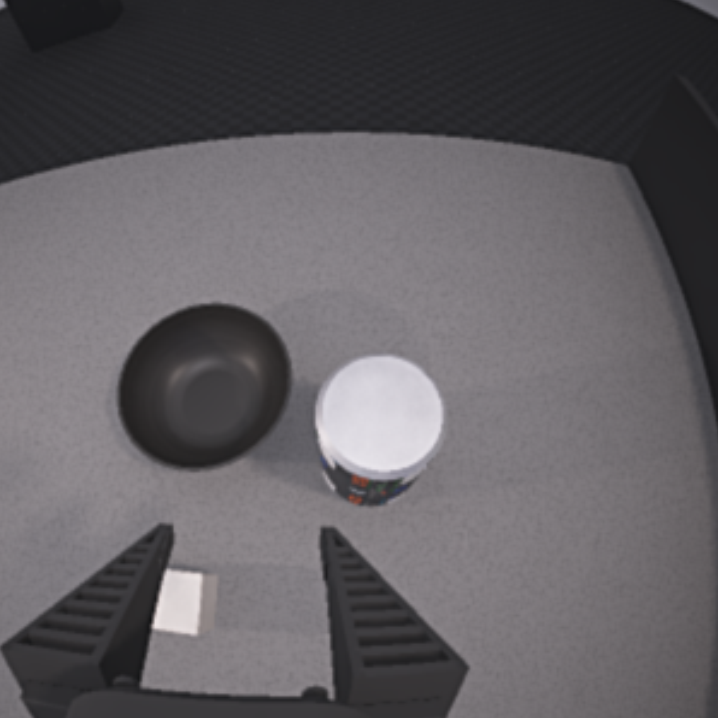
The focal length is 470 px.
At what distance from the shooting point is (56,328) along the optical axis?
39.7 centimetres

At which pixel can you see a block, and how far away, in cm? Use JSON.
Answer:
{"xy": [186, 601], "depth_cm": 26.1}

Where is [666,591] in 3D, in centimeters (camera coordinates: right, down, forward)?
(27.6, 18.1, 31.4)

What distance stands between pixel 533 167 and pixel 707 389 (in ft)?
1.007

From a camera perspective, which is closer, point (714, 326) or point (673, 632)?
point (673, 632)

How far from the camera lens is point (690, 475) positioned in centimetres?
35.9

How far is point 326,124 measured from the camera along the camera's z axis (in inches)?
58.14

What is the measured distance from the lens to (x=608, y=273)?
0.448 metres

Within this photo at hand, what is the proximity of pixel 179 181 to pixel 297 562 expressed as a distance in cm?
41.9

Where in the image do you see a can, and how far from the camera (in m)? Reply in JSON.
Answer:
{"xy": [379, 427], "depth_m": 0.251}

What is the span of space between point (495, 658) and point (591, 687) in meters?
0.095

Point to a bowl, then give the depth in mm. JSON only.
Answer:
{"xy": [203, 386], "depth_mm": 370}

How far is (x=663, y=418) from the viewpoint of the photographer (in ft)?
1.254

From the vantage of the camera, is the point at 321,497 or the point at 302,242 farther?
the point at 302,242

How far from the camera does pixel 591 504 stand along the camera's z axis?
0.345m

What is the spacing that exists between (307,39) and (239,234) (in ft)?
6.127

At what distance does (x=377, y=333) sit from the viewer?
1.318ft

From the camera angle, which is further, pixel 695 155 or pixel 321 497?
pixel 695 155

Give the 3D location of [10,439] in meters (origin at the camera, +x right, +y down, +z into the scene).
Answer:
(-0.319, 0.066, 0.345)

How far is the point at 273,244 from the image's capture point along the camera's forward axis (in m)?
0.441
